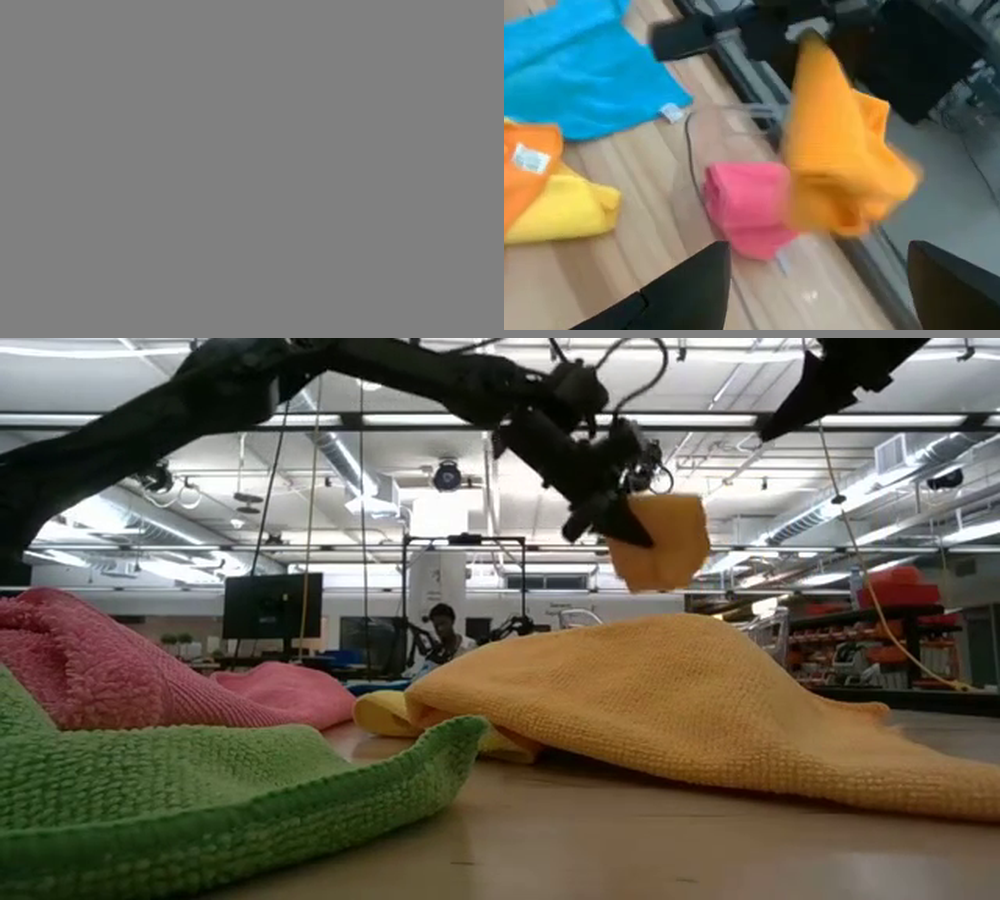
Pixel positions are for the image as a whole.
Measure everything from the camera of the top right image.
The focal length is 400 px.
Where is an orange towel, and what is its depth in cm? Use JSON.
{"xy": [840, 149], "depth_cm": 20.7}
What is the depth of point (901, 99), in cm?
232.4
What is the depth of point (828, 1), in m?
0.22
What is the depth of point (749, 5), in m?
0.23
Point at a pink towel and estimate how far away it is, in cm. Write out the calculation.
Pixel: (748, 211)
Edge pixels: (742, 163), (758, 259)
Span in the image = √((758 - 742)² + (259 - 163)²) = 97 px
True span ≈ 9.9 cm
Distance = focal length × true span / span in the image = 400 × 9.9 / 97 = 40.8 cm
